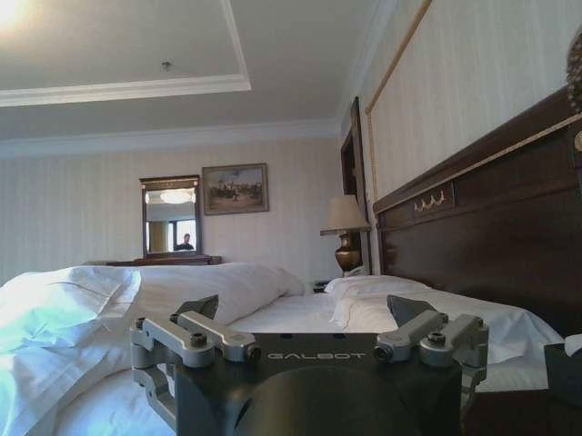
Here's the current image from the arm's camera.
the point at (65, 67) observed depth:
3.06 meters
the point at (88, 352)–the point at (460, 224) distance:
1.26 meters
the point at (460, 224) depth (from camera):
1.34 meters
sensor-to-point at (88, 352) distance:
0.83 meters
camera distance the point at (303, 243) minus the point at (338, 292):
2.26 meters
the point at (534, 148) compared to the point at (272, 61), nearer:
The point at (534, 148)
